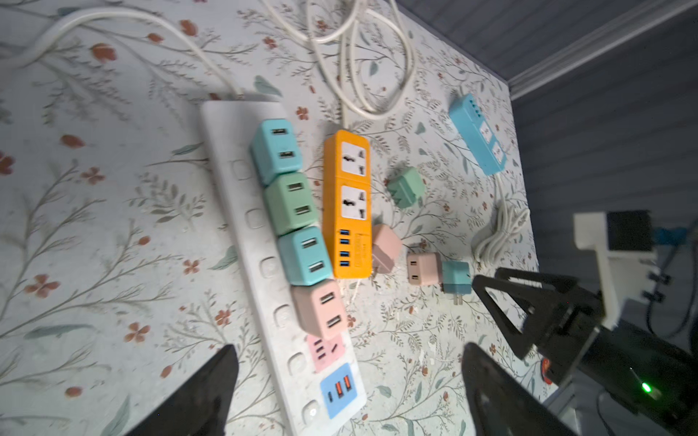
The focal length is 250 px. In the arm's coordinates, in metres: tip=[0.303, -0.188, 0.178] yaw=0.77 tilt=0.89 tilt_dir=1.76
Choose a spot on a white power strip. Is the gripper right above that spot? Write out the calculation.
White power strip: at (242, 196)
Going straight down, the gripper lands at: (257, 315)
Offset right in the picture ≈ -0.023 m
Offset up in the picture ≈ 0.093 m
Picture right, in the arm's axes = (cos(yaw), sin(yaw)) = (cos(0.77), sin(0.77)) = (0.718, 0.696)
Picture up, in the arm's axes = (-sin(yaw), cos(yaw)) = (-0.696, 0.718)
Move = offset right × picture right + offset up × picture up = -0.023 × (0.718, 0.696) + 0.093 × (-0.696, 0.718) = (-0.081, 0.051) m
Target = tip + move = (0.303, -0.188) + (-0.081, 0.051) = (0.222, -0.137) m
Length of the move = √((-0.081)² + 0.051²) = 0.096 m
Lined up (within 0.02 m)? 0.096 ≥ 0.02, so no
